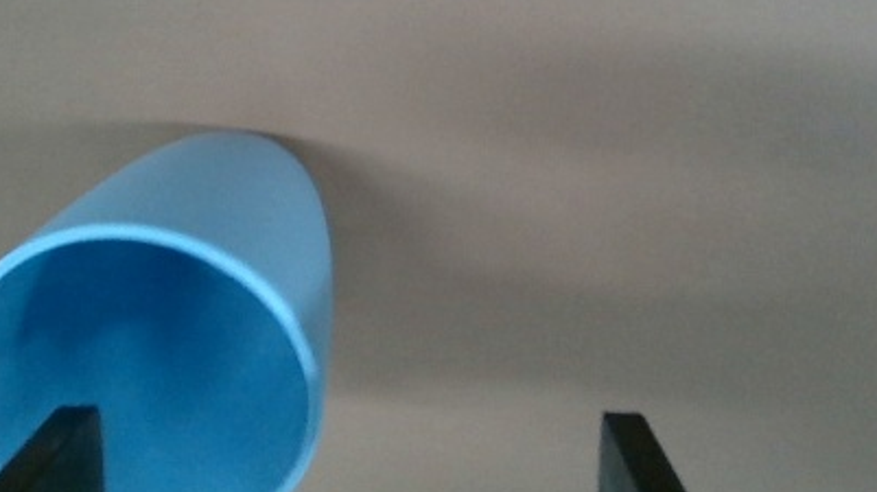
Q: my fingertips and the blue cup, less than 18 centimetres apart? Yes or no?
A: Yes.
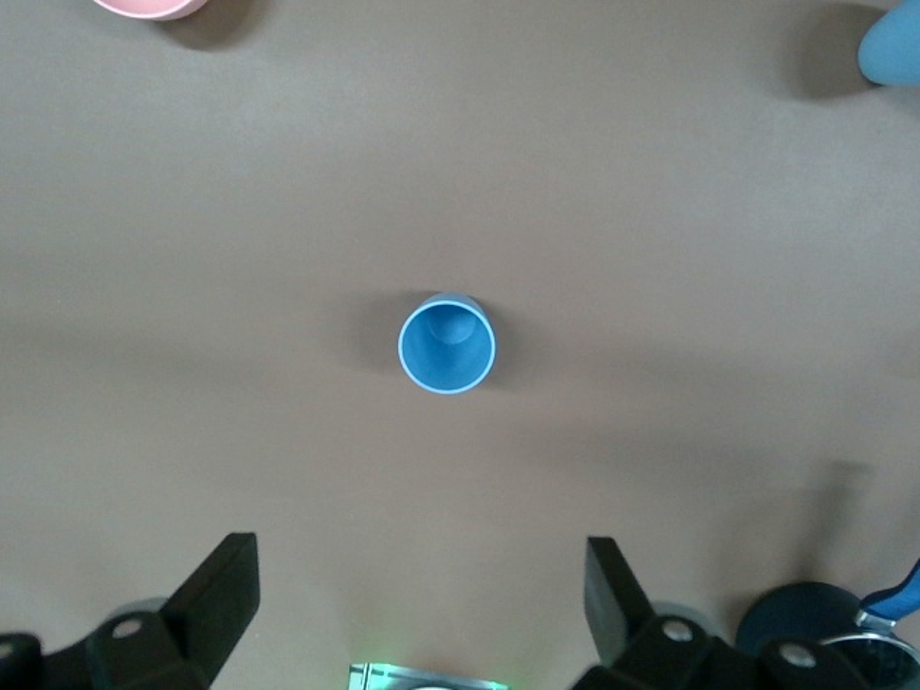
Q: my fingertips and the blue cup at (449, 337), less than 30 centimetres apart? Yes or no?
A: No.
